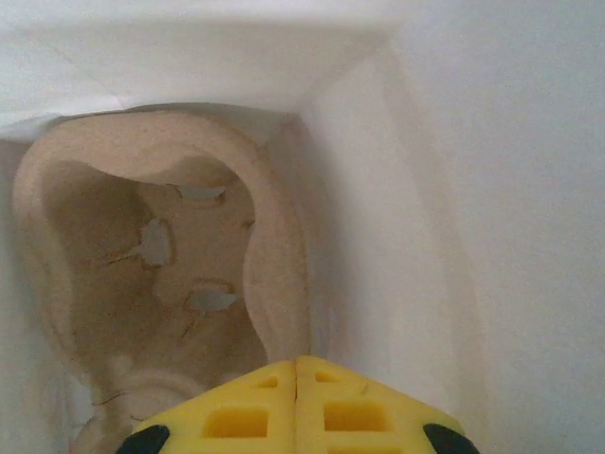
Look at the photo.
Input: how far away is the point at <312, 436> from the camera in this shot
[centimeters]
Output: The point at <312, 436> sits about 6.1 centimeters away.
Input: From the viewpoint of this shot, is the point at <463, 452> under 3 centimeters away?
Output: no
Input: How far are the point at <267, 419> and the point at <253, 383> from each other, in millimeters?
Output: Just about 10 millimeters.
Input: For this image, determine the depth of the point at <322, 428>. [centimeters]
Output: I'd say 6.4 centimeters.
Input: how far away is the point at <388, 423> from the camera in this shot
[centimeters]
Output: The camera is 6.7 centimeters from the point at <388, 423>.
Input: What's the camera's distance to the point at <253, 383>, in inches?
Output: It's 3.1 inches away.
